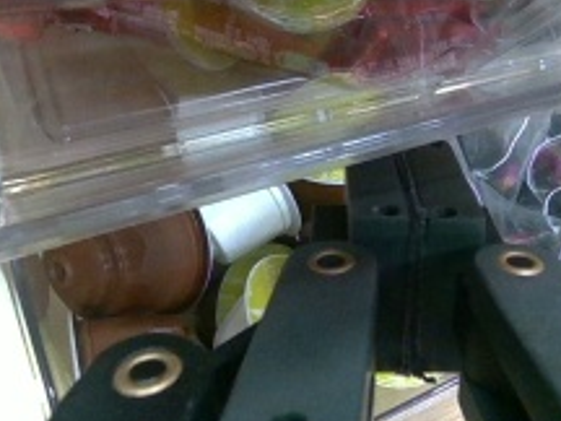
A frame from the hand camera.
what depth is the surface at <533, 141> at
23.6 centimeters
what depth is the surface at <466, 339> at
8.0 centimeters
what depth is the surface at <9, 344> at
24.3 centimeters
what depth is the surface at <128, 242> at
17.2 centimeters
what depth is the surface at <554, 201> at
23.0 centimeters
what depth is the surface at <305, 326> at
6.7 centimeters
